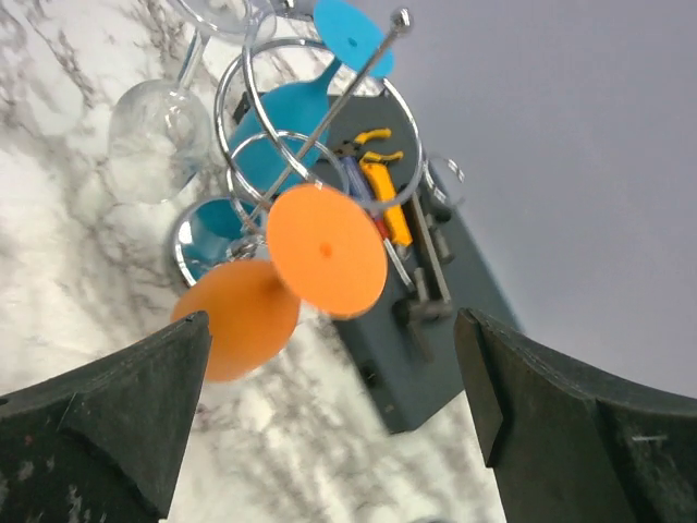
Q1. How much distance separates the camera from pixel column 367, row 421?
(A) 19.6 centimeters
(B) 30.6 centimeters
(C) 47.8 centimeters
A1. C

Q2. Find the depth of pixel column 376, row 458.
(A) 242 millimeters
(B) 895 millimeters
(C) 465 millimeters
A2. C

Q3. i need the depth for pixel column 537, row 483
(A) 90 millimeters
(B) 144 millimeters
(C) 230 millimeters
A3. A

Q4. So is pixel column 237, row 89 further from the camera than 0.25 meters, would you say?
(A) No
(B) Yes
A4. B

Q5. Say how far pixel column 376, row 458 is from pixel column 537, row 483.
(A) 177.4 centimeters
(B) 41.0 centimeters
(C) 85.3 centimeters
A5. B

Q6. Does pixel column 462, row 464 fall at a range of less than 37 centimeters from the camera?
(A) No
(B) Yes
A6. A

